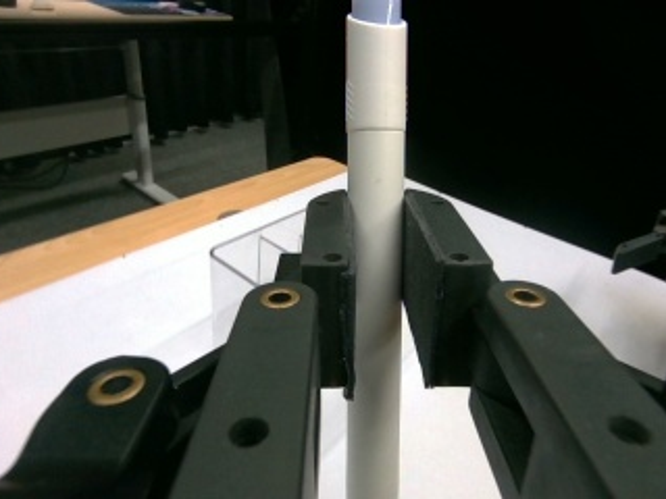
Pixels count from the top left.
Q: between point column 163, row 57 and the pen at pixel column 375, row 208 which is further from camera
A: Point column 163, row 57
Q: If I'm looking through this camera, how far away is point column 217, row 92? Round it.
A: Roughly 263 centimeters
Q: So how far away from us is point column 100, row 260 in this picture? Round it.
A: Roughly 45 centimeters
